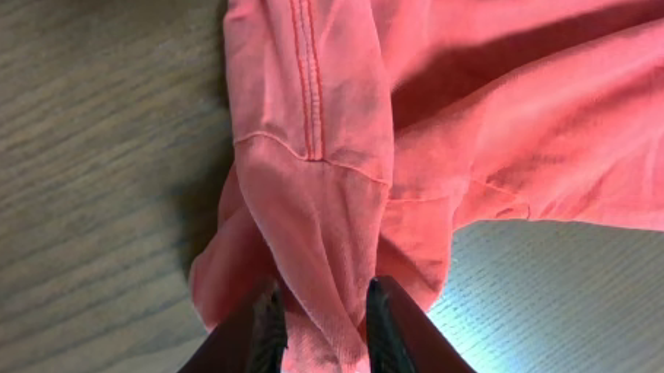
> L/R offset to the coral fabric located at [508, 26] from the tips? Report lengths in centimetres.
9.1 cm to the right, more or less.
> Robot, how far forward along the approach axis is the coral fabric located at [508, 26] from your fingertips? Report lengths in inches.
6.4 in more.
